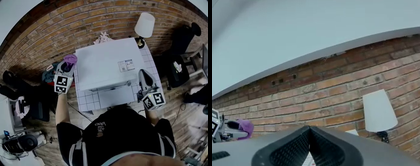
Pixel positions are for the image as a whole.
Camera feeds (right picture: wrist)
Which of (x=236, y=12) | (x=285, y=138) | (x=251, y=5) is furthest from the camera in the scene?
(x=236, y=12)

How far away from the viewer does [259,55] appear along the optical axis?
622 mm

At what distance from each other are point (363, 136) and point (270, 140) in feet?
1.928

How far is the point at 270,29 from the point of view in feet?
2.169

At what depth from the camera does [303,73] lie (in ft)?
2.135

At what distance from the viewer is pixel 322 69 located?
2.042 ft

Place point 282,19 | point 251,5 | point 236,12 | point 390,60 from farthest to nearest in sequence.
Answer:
point 236,12, point 251,5, point 282,19, point 390,60

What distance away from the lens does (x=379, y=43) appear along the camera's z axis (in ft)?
1.833

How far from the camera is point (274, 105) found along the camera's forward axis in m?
0.656

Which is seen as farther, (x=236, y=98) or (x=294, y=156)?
(x=236, y=98)

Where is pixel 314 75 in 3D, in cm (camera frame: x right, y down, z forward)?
(-1.0, -5.0, 62.7)

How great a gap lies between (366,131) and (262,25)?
1194 millimetres

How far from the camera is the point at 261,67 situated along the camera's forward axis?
589 mm

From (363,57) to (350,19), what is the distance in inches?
10.52

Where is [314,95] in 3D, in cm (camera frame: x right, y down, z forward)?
(-0.9, 8.4, 59.9)

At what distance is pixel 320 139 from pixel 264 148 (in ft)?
0.166

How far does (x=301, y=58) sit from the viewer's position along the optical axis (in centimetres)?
55.1

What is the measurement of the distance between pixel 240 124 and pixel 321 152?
0.406 metres

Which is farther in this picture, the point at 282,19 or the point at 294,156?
the point at 282,19

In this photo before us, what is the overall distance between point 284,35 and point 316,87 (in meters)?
0.441

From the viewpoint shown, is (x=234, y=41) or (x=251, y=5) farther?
(x=251, y=5)

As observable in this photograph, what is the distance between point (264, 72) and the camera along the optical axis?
0.597 m

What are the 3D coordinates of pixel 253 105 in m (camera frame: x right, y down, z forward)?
(-0.563, 0.206, 0.709)
